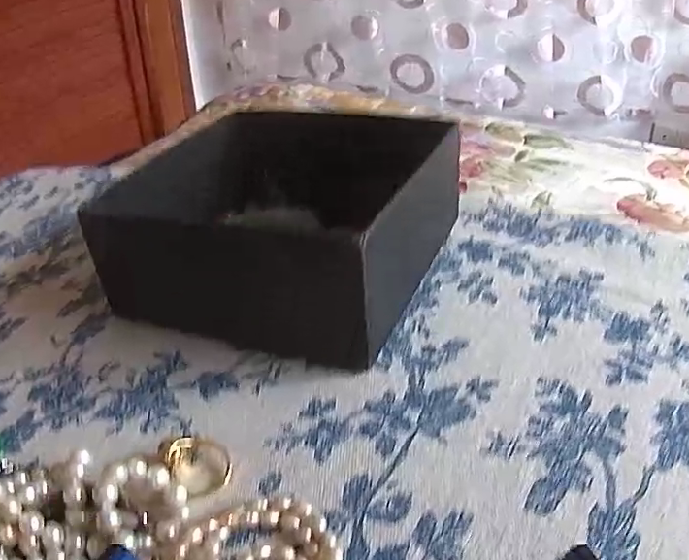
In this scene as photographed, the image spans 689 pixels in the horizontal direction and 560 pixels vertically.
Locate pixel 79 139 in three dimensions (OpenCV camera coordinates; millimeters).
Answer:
(-569, -327, 1194)

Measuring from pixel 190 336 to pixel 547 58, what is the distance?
1.95m

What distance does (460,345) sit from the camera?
228 mm

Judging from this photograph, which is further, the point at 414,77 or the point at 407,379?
the point at 414,77

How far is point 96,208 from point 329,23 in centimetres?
205.3

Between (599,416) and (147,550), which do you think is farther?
(599,416)

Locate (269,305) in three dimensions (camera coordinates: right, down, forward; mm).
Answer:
(-27, 9, 216)

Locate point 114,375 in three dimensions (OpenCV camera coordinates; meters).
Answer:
(-0.094, 0.036, 0.229)

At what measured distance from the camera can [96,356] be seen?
0.24 m

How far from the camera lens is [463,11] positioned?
1882 millimetres

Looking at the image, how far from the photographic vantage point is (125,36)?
4.146ft

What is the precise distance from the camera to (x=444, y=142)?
25.7cm

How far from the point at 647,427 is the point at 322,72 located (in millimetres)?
2179

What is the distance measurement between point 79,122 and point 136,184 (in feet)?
3.57

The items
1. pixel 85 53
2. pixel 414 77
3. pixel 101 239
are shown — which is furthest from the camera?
pixel 414 77

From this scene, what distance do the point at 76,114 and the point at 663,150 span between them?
1.27 metres

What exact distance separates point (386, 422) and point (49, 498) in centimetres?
11.4

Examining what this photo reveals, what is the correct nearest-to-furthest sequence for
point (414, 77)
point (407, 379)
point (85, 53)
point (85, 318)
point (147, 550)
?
point (147, 550)
point (407, 379)
point (85, 318)
point (85, 53)
point (414, 77)

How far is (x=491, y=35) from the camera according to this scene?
189.5 cm

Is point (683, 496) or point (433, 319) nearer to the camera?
point (683, 496)

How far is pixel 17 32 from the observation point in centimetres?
97.7

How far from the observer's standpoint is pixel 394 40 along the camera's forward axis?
6.653 feet

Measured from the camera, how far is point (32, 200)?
41.0 centimetres
